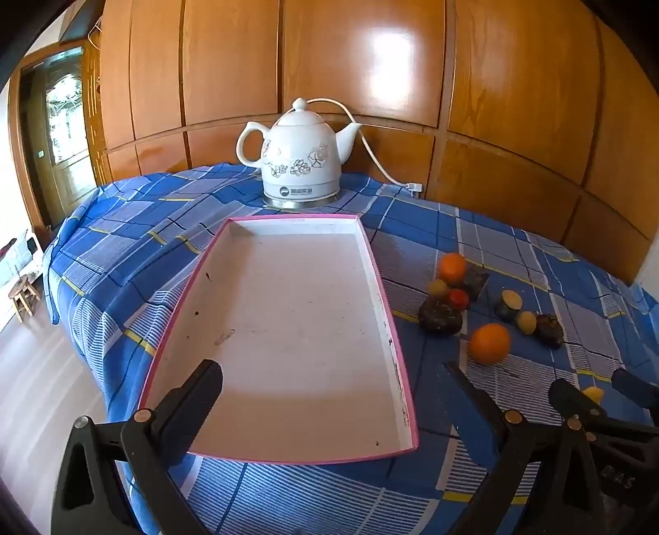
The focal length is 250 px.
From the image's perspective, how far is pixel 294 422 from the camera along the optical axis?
0.16 metres

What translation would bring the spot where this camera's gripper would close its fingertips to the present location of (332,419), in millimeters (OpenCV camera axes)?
(4, 58, 30)

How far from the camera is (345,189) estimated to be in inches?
19.66

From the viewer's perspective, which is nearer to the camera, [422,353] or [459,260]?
[422,353]

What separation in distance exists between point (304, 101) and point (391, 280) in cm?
34.1

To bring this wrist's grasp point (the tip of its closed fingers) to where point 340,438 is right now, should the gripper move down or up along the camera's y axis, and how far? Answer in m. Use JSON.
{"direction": "down", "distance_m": 0.068}

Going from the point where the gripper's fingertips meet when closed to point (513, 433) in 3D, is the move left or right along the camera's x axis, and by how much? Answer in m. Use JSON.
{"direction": "right", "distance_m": 0.057}

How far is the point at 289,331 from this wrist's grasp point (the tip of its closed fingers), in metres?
0.10

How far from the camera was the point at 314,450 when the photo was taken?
14.3 centimetres

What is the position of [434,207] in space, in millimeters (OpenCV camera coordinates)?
(215, -160, 462)

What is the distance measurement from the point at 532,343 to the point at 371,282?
207 millimetres

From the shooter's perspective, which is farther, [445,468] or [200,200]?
[200,200]

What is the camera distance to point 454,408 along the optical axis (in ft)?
0.27

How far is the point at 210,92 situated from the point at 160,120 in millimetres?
281

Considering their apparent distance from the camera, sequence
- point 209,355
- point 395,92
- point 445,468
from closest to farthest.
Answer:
1. point 445,468
2. point 209,355
3. point 395,92

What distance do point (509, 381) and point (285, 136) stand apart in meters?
0.45

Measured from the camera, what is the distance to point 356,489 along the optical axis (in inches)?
5.02

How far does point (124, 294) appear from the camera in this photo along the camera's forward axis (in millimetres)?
222

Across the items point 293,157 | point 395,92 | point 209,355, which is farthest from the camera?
point 395,92

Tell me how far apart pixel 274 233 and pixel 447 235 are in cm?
27.4

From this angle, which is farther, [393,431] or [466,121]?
[466,121]

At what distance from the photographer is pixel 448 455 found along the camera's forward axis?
137 millimetres

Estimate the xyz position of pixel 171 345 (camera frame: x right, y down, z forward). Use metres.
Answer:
(-0.132, 0.049, 0.179)

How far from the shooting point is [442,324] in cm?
21.0

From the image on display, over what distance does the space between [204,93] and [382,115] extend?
0.52 m

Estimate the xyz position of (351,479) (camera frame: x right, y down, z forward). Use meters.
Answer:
(0.016, 0.128, 0.132)

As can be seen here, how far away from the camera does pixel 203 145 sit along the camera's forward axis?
25.03 inches
